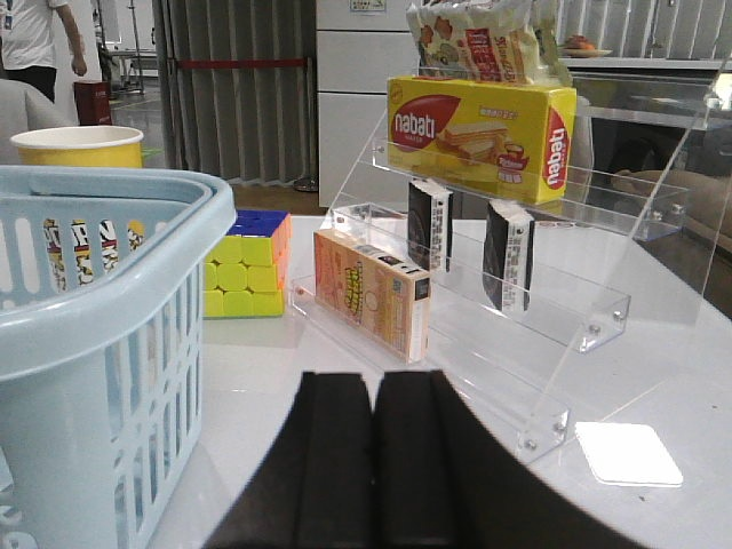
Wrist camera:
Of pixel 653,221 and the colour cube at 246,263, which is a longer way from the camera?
The colour cube at 246,263.
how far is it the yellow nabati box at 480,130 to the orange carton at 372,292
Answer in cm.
Approximately 17.1cm.
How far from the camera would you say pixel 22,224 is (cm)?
Approximately 38.1cm.
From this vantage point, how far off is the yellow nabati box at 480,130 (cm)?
Approximately 48.7cm.
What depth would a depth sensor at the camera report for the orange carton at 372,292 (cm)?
Approximately 51.2cm.
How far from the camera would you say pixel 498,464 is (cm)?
Approximately 8.3cm.
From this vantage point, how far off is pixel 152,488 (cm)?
Approximately 31.2cm.
